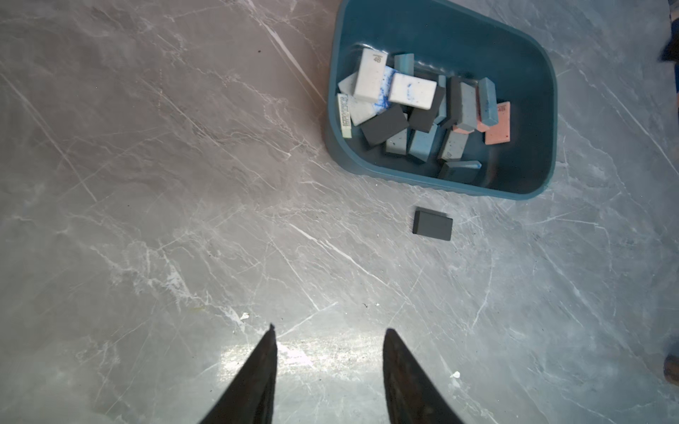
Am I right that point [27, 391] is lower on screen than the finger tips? Yes
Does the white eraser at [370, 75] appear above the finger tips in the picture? Yes
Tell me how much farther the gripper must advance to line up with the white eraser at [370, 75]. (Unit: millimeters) Approximately 201 millimeters
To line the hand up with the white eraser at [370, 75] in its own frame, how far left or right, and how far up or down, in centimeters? Right 3.8 centimeters; up 9.2 centimeters
